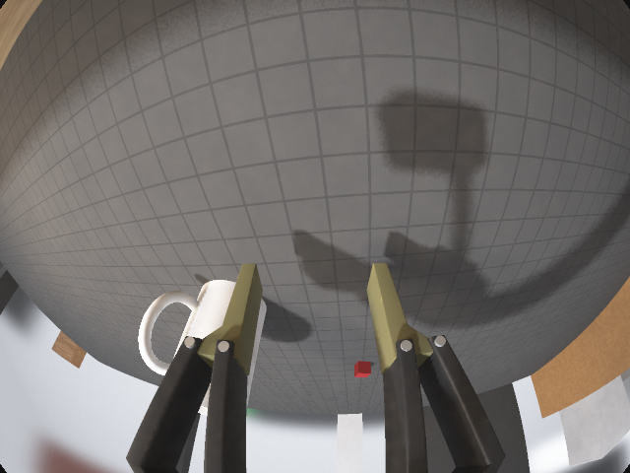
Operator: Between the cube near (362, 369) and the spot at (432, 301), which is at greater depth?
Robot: the cube near (362, 369)
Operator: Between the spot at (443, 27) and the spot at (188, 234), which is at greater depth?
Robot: the spot at (188, 234)
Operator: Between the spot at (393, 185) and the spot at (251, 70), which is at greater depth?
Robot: the spot at (393, 185)
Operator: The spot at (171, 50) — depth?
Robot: 90mm
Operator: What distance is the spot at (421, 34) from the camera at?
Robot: 83mm
